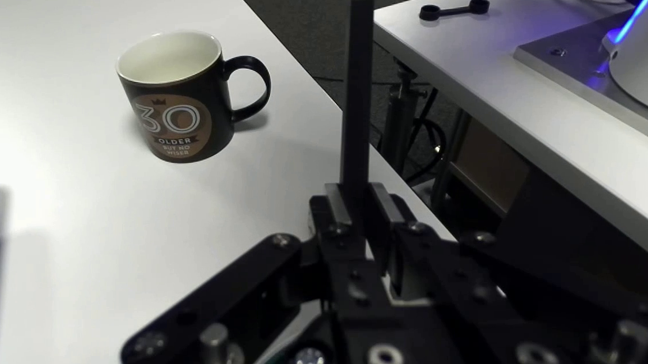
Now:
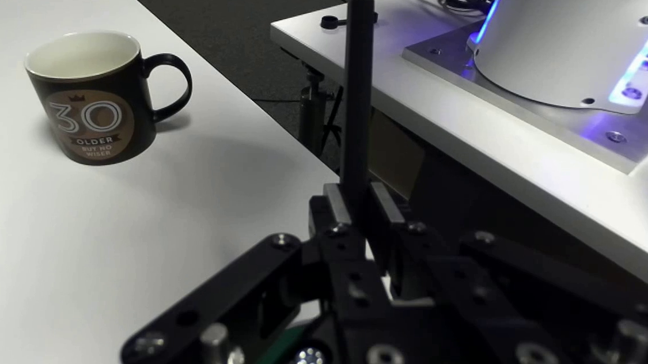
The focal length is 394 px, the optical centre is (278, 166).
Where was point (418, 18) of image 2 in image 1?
[541, 7]
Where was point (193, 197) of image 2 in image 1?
[261, 205]
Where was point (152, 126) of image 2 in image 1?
[231, 126]
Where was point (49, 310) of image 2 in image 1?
[120, 303]
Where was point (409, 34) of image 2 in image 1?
[526, 29]
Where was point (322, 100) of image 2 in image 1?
[413, 99]
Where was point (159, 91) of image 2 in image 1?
[243, 90]
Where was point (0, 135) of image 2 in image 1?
[99, 125]
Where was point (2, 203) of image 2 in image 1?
[93, 193]
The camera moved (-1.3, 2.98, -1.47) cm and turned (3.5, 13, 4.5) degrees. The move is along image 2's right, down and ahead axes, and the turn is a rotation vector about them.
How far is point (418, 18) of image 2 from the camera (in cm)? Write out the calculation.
Same point in image 1: (541, 7)
Lens distortion: small
With the camera's turn undone = (541, 7) rotated by (-3.5, -13, -4.5) degrees = (413, 35)
Parallax in y = 35 − 18 = 17 px
Pixels from centre = 35 − 166 = -131 px
Depth = (focal length × move down − pixels from centre × move ahead) / parallax = (394 × 2.98 − (-131) × (-1.47)) / 17 = (1174.12 − 192.57) / 17 = 981.55 / 17 = 57.7 cm
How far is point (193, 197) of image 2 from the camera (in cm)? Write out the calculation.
Same point in image 1: (261, 205)
Lens distortion: small
With the camera's turn undone = (261, 205) rotated by (-3.5, -13, -4.5) degrees = (173, 236)
Parallax in y = 236 − 197 = 39 px
Pixels from centre = 236 − 166 = 70 px
Depth = (focal length × move down − pixels from centre × move ahead) / parallax = (394 × 2.98 − 70 × (-1.47)) / 39 = (1174.12 − (-102.9)) / 39 = 1277.02 / 39 = 32.7 cm
